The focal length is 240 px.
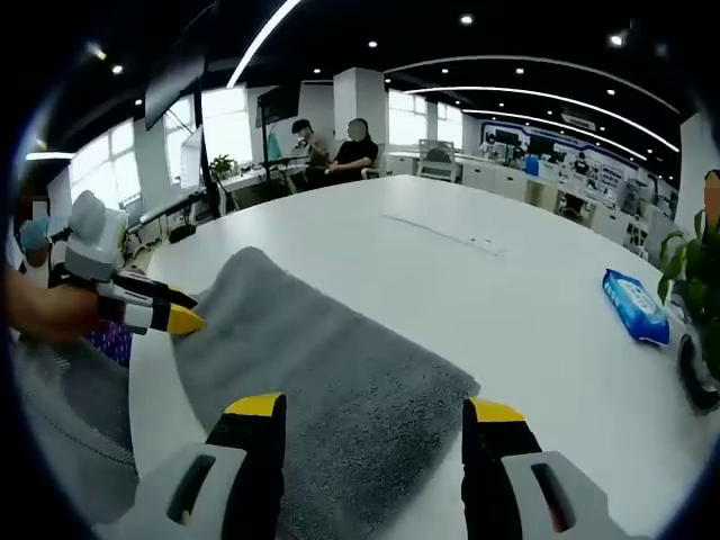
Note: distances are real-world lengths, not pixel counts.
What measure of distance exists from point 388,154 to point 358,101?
1.220 m

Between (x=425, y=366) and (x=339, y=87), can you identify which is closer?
(x=425, y=366)

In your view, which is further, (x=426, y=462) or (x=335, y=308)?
(x=335, y=308)

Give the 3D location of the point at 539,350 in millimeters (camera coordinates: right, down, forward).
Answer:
(175, 65, 195)

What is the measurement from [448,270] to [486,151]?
5786 mm

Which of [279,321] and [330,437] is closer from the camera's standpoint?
[330,437]

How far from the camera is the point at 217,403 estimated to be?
14.9 centimetres

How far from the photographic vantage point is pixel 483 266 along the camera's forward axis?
0.340 metres

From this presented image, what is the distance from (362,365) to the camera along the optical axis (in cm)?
18.3

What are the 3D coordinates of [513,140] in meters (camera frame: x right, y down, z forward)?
(3.190, -3.310, 3.824)

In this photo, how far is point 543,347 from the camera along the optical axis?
19.9cm

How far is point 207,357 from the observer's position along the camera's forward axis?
187mm

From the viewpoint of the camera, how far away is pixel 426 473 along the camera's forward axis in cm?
11.3

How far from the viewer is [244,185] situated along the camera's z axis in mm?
1680

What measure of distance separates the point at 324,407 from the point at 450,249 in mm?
330

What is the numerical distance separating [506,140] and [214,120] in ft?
18.595

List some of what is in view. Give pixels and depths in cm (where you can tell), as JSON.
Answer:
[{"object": "blue wipes packet", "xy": [636, 306]}, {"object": "table", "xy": [416, 253], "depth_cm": 37.4}, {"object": "towel", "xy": [338, 388], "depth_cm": 16.5}]

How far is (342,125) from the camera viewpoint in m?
3.200
